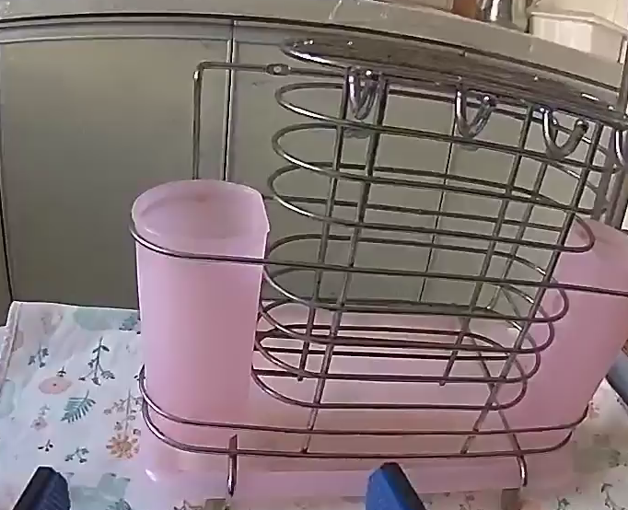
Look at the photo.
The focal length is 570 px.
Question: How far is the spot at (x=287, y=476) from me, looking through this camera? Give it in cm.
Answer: Estimated at 28.3 centimeters.

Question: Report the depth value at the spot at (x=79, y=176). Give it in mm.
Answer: Maybe 898 millimeters.

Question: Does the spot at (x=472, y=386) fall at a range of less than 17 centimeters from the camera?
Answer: no

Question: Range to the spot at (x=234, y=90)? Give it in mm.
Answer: The depth is 892 millimeters.

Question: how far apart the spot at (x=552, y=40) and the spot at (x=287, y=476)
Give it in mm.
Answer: About 1133 millimeters apart.

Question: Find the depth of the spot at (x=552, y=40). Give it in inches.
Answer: 42.9 inches.

